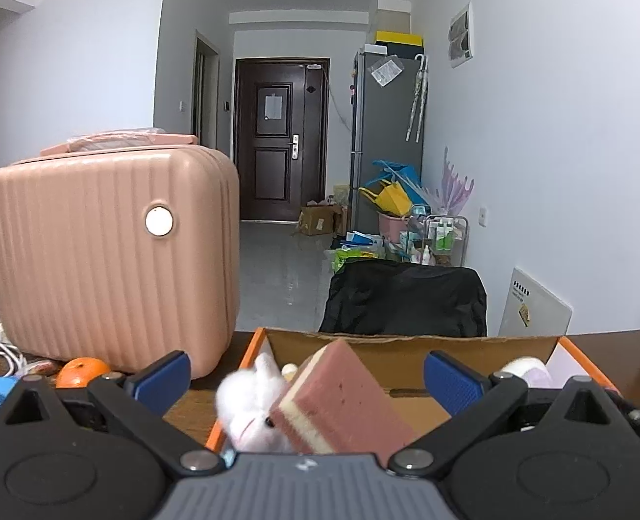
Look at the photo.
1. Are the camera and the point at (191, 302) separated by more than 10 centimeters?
Yes
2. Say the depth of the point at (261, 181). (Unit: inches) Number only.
179.8
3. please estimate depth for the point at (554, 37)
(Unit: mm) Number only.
930
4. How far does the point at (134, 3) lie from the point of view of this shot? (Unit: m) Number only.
1.952
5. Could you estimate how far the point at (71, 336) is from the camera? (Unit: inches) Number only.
12.8
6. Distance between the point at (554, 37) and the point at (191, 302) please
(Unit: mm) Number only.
1419
